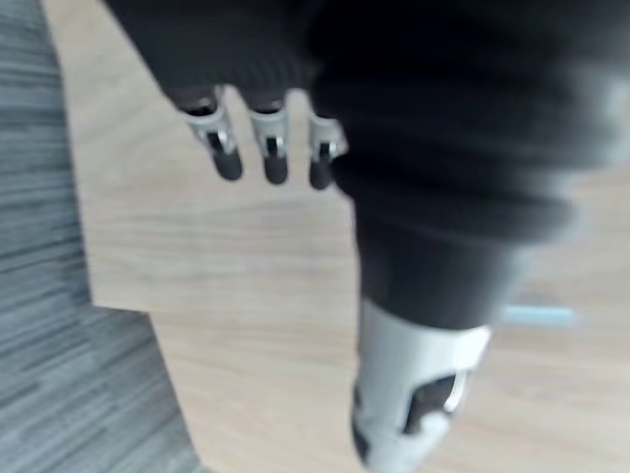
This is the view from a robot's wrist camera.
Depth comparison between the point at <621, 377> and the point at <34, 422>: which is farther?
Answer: The point at <34, 422>
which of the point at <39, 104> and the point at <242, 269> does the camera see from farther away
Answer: The point at <39, 104>
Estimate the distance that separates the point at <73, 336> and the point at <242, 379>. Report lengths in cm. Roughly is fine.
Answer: Approx. 32cm
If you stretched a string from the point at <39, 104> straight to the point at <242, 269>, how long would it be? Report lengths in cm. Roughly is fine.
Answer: Approx. 48cm
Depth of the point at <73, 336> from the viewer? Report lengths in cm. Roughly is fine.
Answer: Approx. 56cm
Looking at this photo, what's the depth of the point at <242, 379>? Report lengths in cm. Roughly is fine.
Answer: Approx. 54cm
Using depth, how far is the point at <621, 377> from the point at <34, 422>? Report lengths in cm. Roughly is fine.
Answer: Approx. 79cm
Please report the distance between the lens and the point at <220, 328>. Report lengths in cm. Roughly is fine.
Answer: Approx. 53cm
